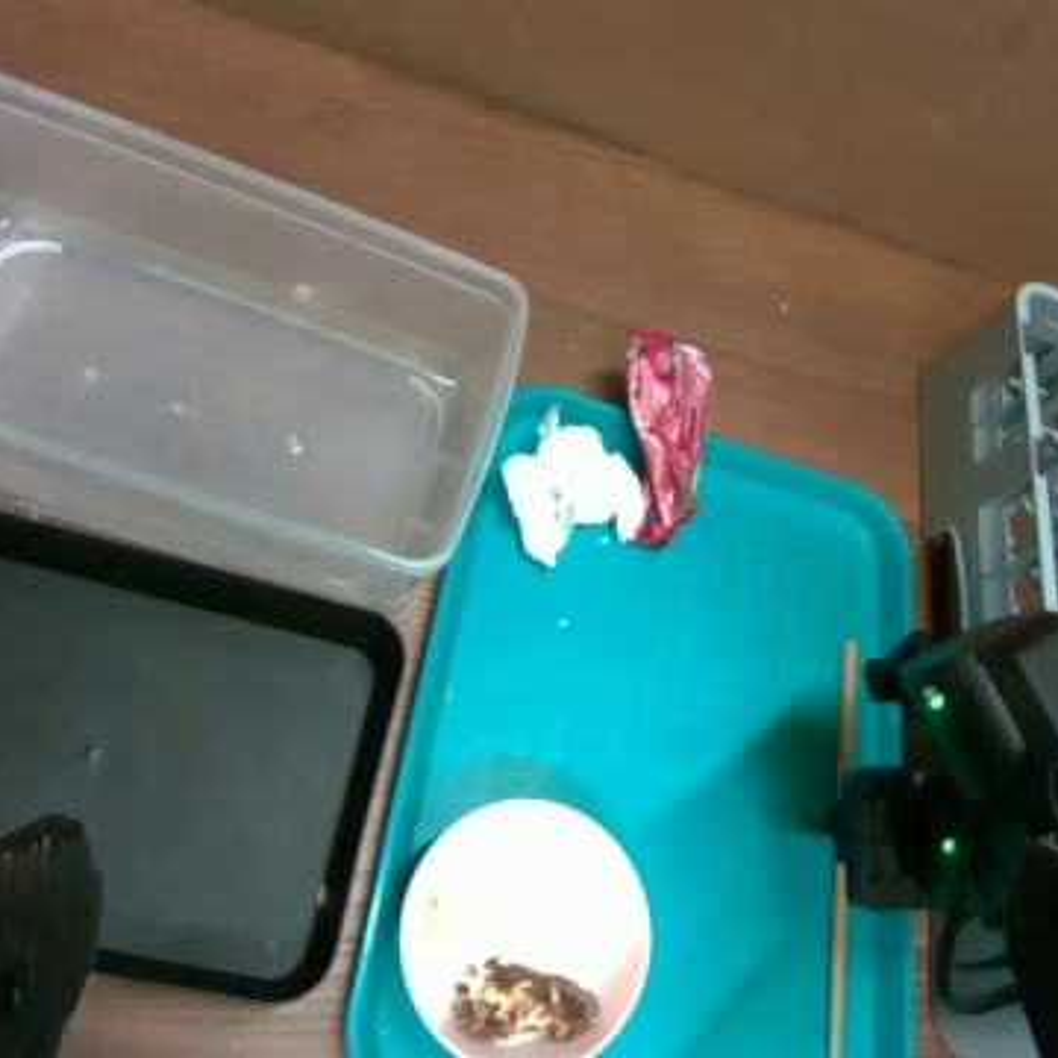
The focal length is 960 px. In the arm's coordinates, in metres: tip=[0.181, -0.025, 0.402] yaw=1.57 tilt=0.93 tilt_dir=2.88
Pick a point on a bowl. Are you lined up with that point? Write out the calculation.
Bowl: at (527, 894)
Where the gripper would land if lowered straight down: (269, 945)
Gap right in the image ~ 0.122 m
Gap up in the image ~ 0.025 m
Image right, in the arm's axes = (cos(yaw), sin(yaw)) = (cos(1.57), sin(1.57)) = (0.001, 1.000)
Image up, in the arm's axes = (-sin(yaw), cos(yaw)) = (-1.000, 0.001)
Move = gap right * image right + gap up * image up = 0.122 * (0.001, 1.000) + 0.025 * (-1.000, 0.001) = (-0.025, 0.122) m
New position = tip + move = (0.181, -0.025) + (-0.025, 0.122) = (0.156, 0.097) m
Distance to move = sqrt((-0.025)**2 + 0.122**2) = 0.125 m
Lined up (within 0.02 m)? 0.125 >= 0.02, so no
